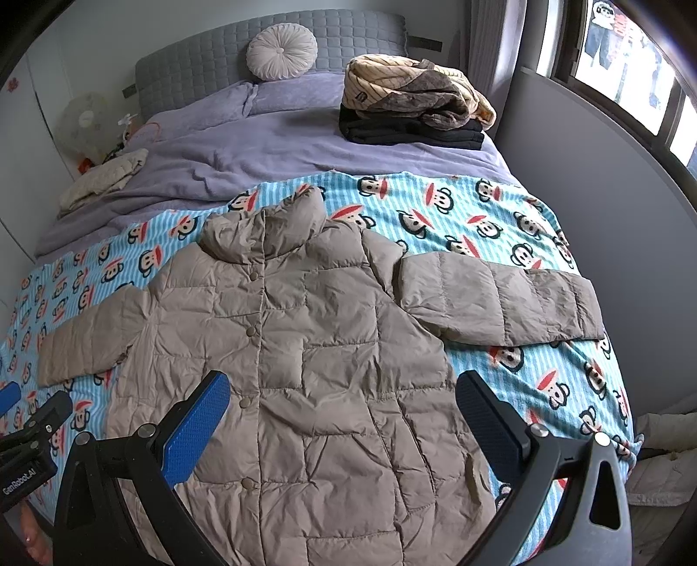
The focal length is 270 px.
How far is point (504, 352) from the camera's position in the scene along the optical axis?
13.53 inches

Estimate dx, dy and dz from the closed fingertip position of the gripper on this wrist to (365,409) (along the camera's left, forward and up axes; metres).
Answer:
(-0.026, 0.166, -0.097)

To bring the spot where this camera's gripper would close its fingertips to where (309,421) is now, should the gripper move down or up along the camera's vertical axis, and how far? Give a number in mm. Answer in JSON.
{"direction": "down", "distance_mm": 107}

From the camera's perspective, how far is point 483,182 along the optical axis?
0.536 m

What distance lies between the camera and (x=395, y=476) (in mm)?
241

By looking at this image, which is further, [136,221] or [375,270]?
[136,221]

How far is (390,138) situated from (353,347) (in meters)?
0.609

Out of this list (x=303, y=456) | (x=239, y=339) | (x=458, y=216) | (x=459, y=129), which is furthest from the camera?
(x=459, y=129)

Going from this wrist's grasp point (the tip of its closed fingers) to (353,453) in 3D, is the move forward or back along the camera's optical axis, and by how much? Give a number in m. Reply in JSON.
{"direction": "forward", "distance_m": 0.131}

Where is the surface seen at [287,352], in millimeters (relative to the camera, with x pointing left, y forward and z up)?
(71, 337, -72)

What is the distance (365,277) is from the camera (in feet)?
1.285

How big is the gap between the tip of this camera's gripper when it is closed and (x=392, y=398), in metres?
0.203

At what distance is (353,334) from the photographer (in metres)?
0.345

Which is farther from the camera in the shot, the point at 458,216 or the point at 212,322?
the point at 458,216

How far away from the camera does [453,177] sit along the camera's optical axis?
0.558 meters

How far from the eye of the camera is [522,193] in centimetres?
51.3

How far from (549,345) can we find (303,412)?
0.397m

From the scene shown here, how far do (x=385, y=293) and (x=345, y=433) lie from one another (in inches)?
7.83

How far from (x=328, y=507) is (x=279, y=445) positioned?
0.308 ft

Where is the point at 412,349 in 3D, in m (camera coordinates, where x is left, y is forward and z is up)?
(-0.090, 0.328, -0.067)

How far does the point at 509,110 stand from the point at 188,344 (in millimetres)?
1699

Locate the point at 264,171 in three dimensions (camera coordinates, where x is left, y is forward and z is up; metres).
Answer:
(0.194, 0.595, 0.313)

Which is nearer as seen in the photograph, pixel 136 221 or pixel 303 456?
pixel 303 456

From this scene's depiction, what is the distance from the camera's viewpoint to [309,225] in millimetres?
418

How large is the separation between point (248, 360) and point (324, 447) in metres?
0.148

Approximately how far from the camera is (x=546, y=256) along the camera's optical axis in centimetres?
43.1

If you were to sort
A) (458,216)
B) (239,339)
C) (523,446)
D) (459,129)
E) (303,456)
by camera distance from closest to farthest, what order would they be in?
(523,446) < (303,456) < (239,339) < (458,216) < (459,129)
